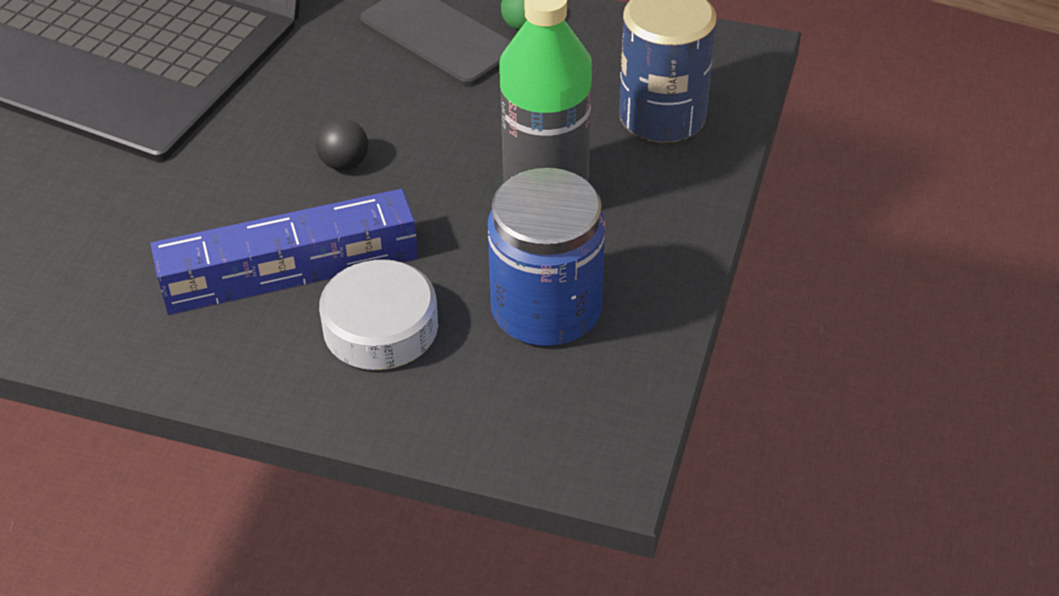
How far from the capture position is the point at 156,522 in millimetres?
2146

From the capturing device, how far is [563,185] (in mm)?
1070

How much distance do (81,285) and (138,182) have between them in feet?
0.387

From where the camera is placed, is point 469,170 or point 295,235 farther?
point 469,170

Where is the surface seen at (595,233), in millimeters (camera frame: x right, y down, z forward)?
(46, -45, 1054)

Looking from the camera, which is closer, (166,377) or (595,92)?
(166,377)

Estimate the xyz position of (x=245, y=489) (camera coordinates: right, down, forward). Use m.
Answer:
(-0.412, 0.277, 2.184)

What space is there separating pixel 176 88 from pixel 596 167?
37.1 cm

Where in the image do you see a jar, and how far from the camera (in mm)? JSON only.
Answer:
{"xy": [546, 256], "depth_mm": 1043}

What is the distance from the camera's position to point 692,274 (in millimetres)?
1161

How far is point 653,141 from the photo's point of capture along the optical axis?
1266 millimetres

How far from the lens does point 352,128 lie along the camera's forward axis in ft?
4.000

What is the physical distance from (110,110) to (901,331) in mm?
1464

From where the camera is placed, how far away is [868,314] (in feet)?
7.895

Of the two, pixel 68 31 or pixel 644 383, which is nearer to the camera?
pixel 644 383

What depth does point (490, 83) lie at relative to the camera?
1321mm

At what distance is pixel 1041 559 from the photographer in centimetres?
209.2

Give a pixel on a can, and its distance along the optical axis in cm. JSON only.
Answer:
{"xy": [666, 68], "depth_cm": 120.2}

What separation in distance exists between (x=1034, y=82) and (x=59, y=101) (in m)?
2.029
